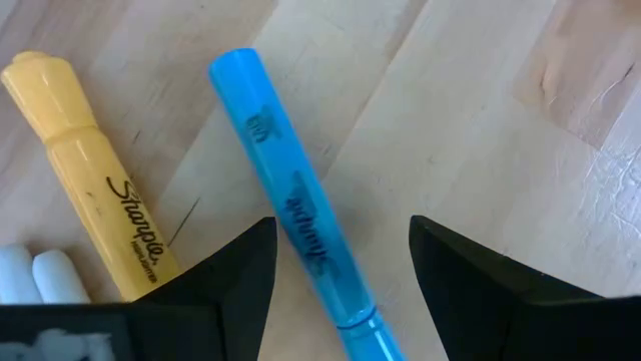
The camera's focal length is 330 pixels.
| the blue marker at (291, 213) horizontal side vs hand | left |
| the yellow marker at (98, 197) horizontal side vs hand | left |
